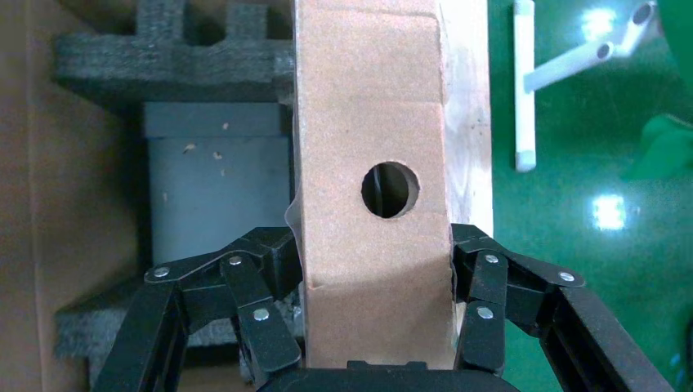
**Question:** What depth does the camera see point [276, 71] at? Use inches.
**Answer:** 15

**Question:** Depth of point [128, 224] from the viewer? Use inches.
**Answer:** 17

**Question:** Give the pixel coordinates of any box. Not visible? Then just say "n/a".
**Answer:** [371, 131]

